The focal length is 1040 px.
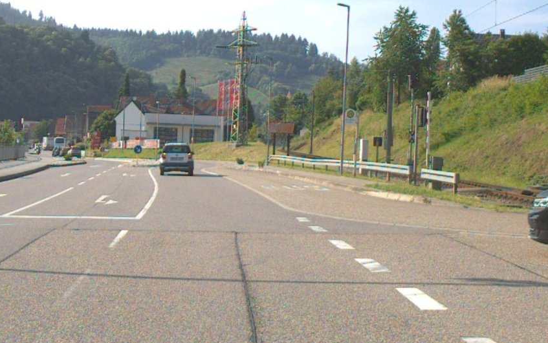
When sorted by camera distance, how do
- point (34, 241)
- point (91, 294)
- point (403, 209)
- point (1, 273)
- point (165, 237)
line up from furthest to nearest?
point (403, 209), point (165, 237), point (34, 241), point (1, 273), point (91, 294)

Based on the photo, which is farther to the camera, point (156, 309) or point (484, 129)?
point (484, 129)

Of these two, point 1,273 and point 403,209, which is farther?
point 403,209

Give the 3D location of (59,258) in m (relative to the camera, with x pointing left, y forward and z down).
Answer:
(2.89, 13.95, 1.11)

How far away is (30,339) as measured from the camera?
27.0 feet

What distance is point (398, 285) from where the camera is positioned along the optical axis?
11975 mm

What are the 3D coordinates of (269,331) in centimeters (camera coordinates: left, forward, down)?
(4, 885, 128)

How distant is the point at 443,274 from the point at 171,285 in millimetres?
3480

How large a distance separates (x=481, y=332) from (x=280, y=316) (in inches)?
71.5

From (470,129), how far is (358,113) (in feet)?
108

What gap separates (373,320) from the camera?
31.3ft

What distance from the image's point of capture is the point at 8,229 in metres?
18.4

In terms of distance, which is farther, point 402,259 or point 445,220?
point 445,220

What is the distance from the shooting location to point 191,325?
9013mm

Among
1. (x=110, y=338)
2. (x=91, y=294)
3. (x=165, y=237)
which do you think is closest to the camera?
(x=110, y=338)

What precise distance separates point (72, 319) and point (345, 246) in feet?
25.3

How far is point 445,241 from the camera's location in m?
17.5

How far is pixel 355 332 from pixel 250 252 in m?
6.57

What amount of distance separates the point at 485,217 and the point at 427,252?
7.75m

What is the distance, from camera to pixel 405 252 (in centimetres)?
1578

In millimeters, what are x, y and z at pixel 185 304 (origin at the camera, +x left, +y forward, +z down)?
(879, 10312, 1250)

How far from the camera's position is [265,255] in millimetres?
14636

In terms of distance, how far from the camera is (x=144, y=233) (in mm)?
17938
